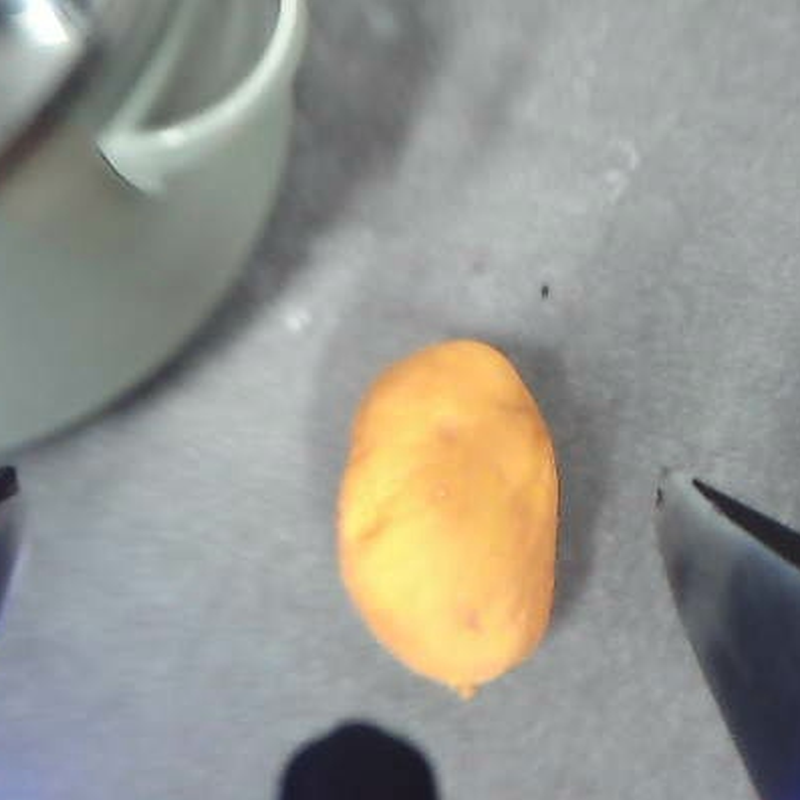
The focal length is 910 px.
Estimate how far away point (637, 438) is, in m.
0.287
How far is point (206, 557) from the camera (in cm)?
30.2
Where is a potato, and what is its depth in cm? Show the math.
Position in the image: (450, 510)
Endpoints: (448, 341), (448, 688)
Apparent size = 688 - 341 = 347 px
Physical size ≈ 9.5 cm
Distance = focal length × physical size / apparent size = 910 × 9.5 / 347 = 24.9 cm
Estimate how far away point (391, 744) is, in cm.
27.3
